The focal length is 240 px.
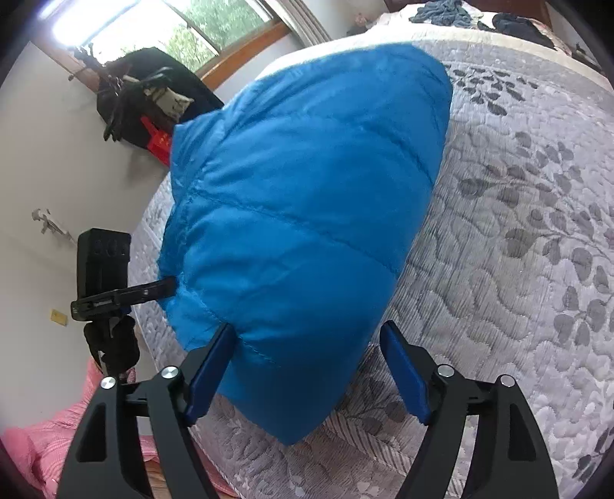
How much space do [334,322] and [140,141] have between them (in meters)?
1.397

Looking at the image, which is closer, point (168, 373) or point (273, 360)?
point (168, 373)

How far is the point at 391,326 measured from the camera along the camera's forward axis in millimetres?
107

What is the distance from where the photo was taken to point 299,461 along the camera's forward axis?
0.453 feet

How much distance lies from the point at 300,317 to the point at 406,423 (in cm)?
10.8

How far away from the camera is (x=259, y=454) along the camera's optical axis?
15.5cm

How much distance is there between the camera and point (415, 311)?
0.148 metres

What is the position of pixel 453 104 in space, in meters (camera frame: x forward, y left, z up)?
(0.187, -0.170, 0.180)

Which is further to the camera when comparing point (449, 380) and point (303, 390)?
point (303, 390)

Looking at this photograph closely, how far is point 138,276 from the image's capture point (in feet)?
1.392

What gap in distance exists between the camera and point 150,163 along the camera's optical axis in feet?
3.533

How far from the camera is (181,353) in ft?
0.844

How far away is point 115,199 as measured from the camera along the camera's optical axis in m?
0.992

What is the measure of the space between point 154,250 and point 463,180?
0.525 m

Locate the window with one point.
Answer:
(200,42)

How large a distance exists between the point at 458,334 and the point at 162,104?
1.333m

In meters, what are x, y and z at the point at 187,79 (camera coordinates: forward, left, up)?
(0.807, 0.603, 0.917)

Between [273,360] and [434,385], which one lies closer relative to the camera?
[434,385]
